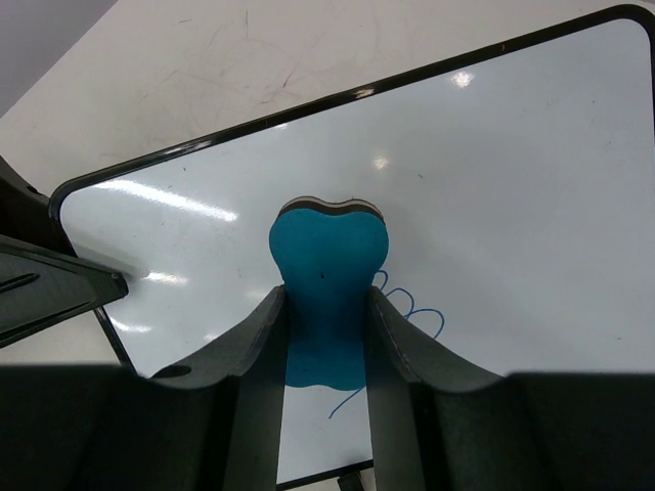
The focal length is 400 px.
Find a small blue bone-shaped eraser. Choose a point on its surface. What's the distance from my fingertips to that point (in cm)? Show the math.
Where the fingertips would meet: at (324, 298), depth ≈ 14.9 cm
Small blue bone-shaped eraser: at (329, 248), depth ≈ 13.2 cm
Ahead = object depth − fingertip depth = 13.2 − 14.9 = -1.7 cm
Right of the fingertips ≈ 0.1 cm
Down from the fingertips ≈ -1.9 cm
Distance = √(ahead² + right² + down²) = √((-1.7)² + 0.1² + (-1.9)²) = 2.6 cm
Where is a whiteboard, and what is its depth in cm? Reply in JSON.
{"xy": [506, 168], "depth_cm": 19.6}
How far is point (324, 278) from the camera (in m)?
0.136
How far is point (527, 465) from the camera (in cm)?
3.1
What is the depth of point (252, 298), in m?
0.215
